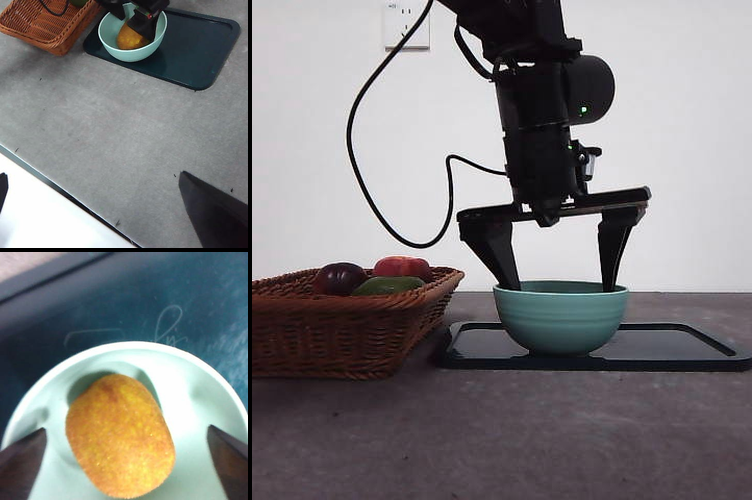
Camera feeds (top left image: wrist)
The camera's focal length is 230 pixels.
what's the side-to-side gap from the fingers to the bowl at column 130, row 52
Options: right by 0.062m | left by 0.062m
right by 0.062m

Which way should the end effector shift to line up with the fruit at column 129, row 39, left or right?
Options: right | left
right

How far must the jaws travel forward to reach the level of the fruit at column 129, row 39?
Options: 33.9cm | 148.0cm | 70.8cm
33.9cm

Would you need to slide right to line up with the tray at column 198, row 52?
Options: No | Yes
Yes

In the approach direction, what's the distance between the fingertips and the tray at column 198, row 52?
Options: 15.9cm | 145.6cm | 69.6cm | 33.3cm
33.3cm

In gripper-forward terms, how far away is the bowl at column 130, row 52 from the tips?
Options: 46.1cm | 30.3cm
30.3cm

